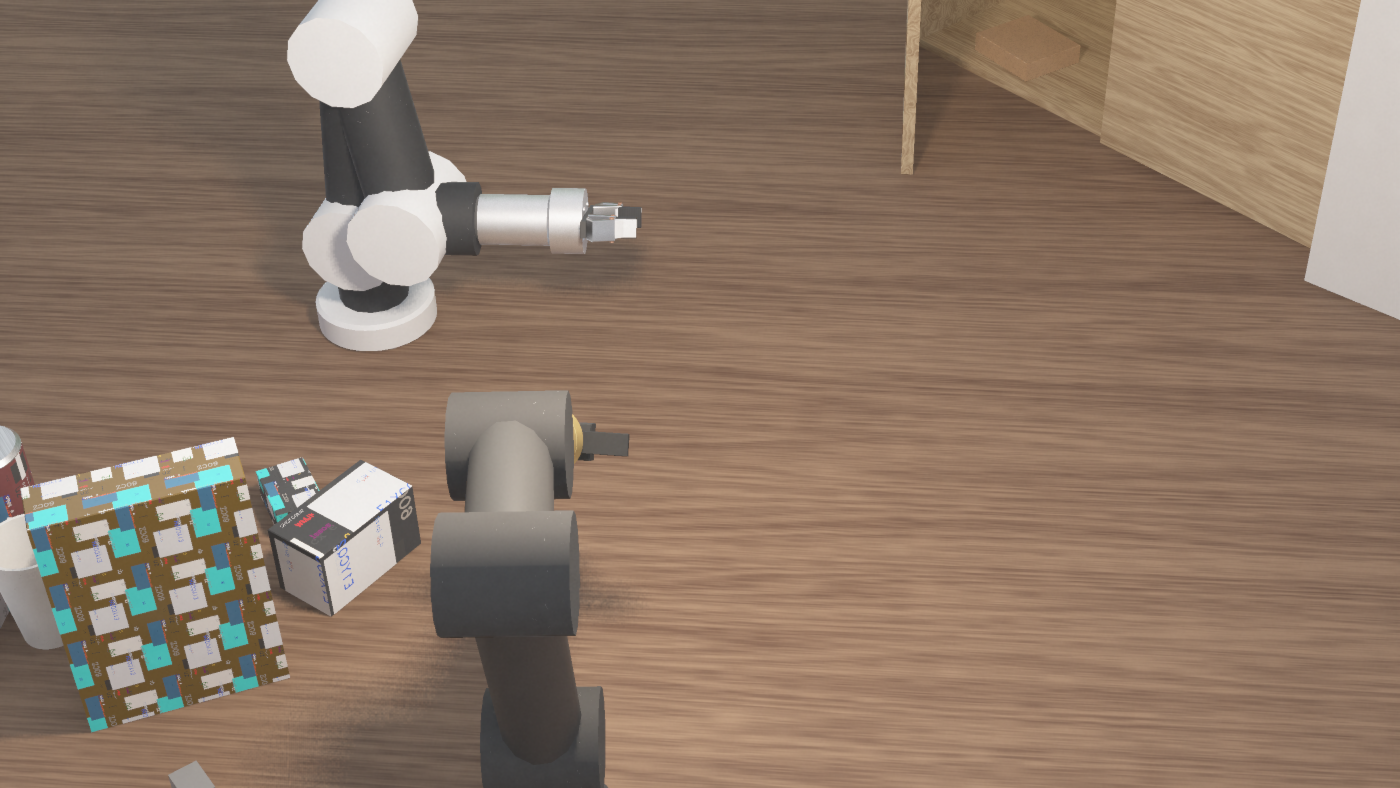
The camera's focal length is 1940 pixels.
Operator: Range to the box at (157, 582)?
A: 2.57 meters
B: 1.59 meters
Robot: B
Operator: What depth would a depth sensor at the camera report for the point at (409, 229)?
A: 3.25 meters
B: 1.92 meters
Robot: B
Operator: The point at (189, 684) vs the point at (836, 155): is the first one nearer the camera?
A: Yes
B: No
Robot: A
Operator: closer one? the point at (760, 46) / the point at (1311, 145)
A: the point at (1311, 145)
B: the point at (760, 46)
Robot: A
